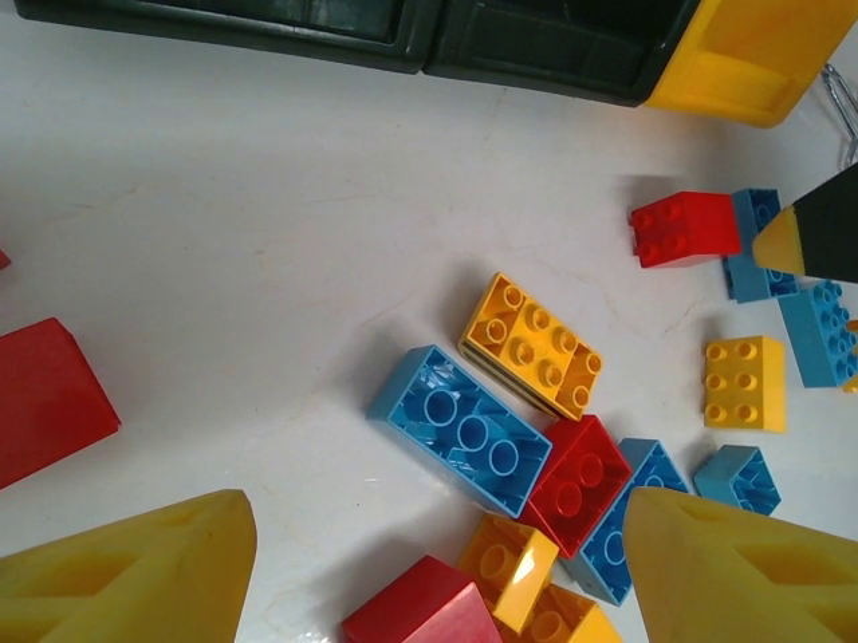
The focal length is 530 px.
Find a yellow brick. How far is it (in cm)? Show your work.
Position in the image: (514, 338)
Opposite edges: (476, 310), (591, 393)
Apparent size = √((591 − 476)² + (393 − 310)²) = 142 px
Actual size ≈ 5.9 cm
Depth = focal length × actual size / apparent size = 530 × 5.9 / 142 = 22.0 cm
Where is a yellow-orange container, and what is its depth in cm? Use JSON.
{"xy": [748, 56], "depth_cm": 28.6}
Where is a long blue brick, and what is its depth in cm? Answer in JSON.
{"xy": [814, 315], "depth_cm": 31.9}
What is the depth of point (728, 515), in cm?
7.7
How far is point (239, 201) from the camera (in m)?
0.18
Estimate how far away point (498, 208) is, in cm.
23.5
